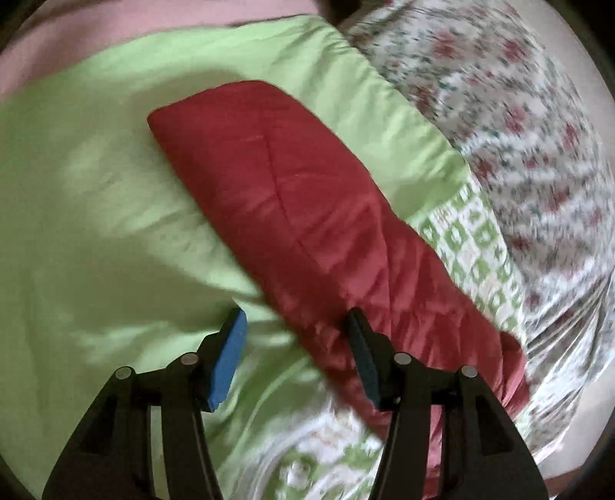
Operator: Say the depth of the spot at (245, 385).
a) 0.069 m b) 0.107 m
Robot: b
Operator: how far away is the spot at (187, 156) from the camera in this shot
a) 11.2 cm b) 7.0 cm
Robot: a
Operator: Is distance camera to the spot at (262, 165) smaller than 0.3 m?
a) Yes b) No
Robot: a
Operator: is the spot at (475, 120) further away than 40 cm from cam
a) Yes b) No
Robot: b
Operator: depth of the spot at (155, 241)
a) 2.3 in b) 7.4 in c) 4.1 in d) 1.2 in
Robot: c
